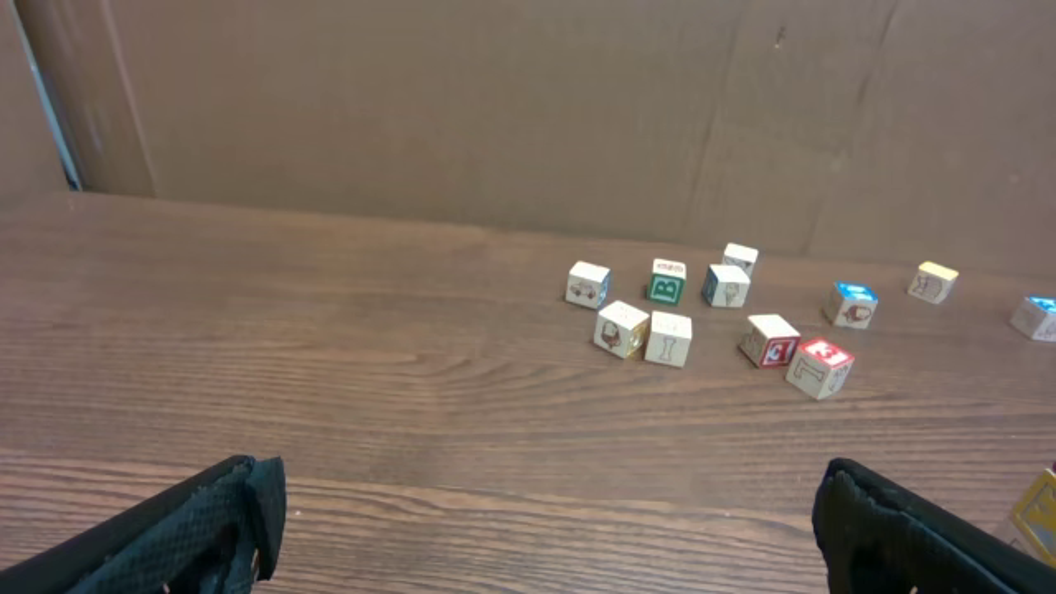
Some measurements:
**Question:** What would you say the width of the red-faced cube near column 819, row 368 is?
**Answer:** Looks like 3.8 centimetres.

